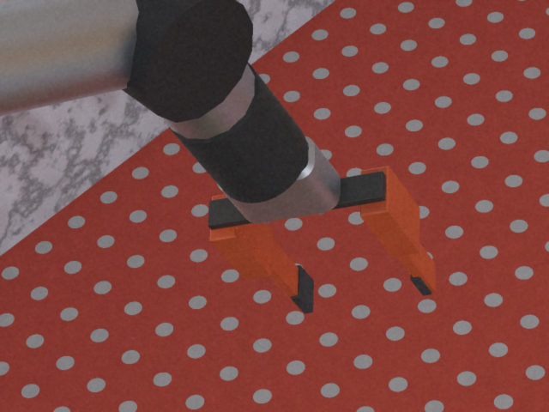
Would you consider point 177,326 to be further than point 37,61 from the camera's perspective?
Yes

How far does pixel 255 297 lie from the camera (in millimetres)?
1787

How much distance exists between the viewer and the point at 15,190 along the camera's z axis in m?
1.834

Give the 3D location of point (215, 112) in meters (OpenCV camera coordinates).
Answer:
(-0.031, -0.049, 1.208)

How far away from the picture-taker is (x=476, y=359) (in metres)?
1.714

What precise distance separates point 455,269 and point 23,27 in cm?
73.8

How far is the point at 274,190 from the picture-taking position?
1.277 meters

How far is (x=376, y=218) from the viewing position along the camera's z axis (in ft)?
4.340

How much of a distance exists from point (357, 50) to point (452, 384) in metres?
0.389

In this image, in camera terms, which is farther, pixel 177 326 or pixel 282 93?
pixel 282 93

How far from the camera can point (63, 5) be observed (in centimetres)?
112.5

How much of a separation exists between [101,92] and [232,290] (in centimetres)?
65.7

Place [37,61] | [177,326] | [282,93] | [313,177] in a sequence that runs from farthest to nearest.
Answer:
1. [282,93]
2. [177,326]
3. [313,177]
4. [37,61]

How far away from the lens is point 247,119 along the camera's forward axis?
1.226 metres

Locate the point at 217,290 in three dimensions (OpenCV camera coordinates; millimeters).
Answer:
(-44, 66, 1798)

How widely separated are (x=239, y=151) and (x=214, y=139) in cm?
1.9

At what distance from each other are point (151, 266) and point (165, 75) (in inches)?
27.10

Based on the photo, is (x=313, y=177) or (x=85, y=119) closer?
(x=313, y=177)

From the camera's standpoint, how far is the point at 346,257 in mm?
1805

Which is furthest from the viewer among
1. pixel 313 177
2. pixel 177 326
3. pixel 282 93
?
pixel 282 93

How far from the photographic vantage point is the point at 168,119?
1.166 meters

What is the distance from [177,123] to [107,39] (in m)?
0.099

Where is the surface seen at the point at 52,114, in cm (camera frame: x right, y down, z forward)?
(-17.5, -7.2, 182.6)
